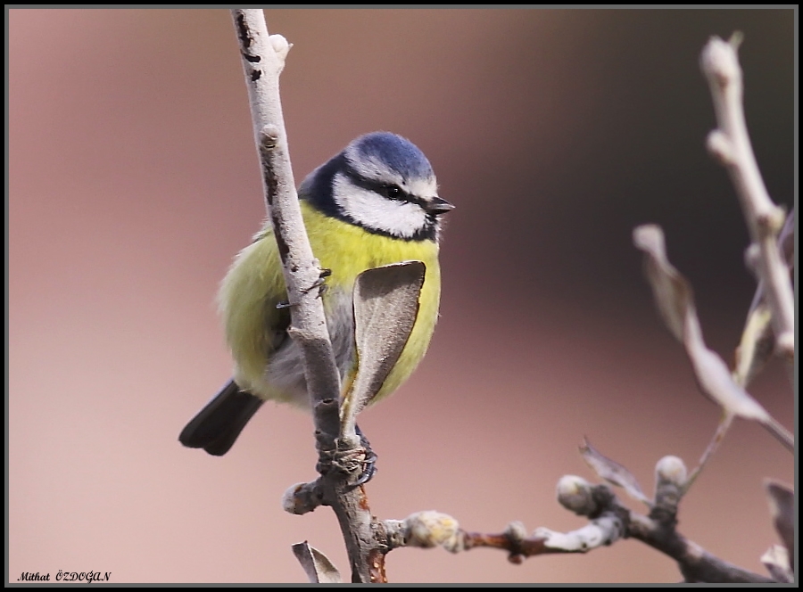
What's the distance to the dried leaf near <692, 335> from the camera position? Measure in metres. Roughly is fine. 0.29
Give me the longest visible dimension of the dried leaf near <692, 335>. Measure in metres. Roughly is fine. 0.06
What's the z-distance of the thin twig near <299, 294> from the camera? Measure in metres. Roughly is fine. 0.36
